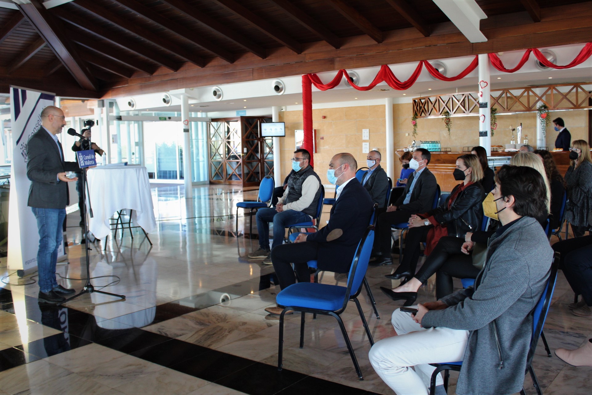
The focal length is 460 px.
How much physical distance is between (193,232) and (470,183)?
459 centimetres

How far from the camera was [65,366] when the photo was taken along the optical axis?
2.74 metres

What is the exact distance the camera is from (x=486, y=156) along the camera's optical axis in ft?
13.7

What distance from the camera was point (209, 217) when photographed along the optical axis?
8828mm

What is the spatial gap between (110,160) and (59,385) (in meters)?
12.4

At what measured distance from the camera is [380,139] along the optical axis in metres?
13.8

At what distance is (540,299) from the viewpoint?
170 centimetres

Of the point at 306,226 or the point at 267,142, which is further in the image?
the point at 267,142

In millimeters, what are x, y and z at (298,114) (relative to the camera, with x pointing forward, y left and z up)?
(15445, -87, 2784)

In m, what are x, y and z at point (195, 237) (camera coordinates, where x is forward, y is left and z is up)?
(6.82, 1.49, -0.59)

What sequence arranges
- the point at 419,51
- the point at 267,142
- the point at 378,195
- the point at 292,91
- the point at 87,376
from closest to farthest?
the point at 87,376 → the point at 378,195 → the point at 419,51 → the point at 292,91 → the point at 267,142

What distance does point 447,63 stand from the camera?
910 cm

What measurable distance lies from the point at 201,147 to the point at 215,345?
15.4m

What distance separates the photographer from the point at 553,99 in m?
11.2

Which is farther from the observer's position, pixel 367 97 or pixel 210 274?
pixel 367 97

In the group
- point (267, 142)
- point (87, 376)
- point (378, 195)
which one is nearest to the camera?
point (87, 376)

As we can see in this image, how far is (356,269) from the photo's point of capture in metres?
2.51

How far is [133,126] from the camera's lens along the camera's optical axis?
17.3 metres

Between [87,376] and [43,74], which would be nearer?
[87,376]

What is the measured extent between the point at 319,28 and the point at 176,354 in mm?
7241

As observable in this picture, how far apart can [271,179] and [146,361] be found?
13.1 ft

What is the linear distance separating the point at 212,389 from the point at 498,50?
7555 mm

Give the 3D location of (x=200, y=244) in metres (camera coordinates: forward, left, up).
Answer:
(6.30, 1.30, -0.64)
